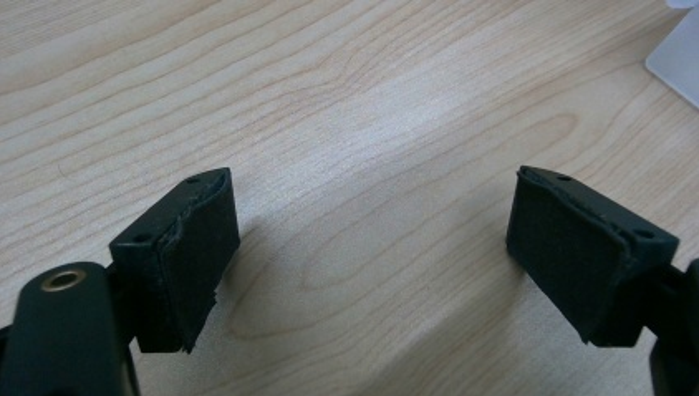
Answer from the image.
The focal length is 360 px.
Camera distance of point column 365, row 290? Use inches.
3.7
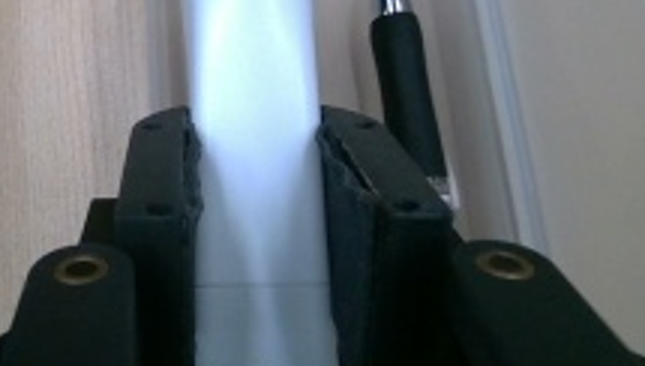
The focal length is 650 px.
Camera distance of point column 634, row 151? Use inches.
6.4
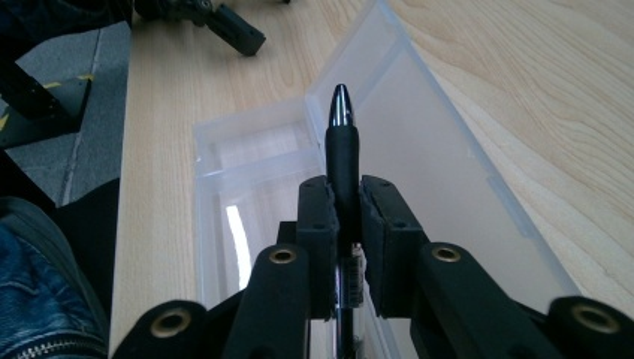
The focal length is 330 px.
Camera distance of point column 159, row 210? Use inches.
7.5
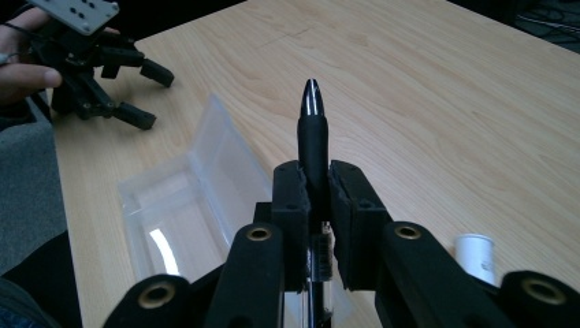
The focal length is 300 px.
Camera distance of point column 398, row 81? Use inches.
14.2
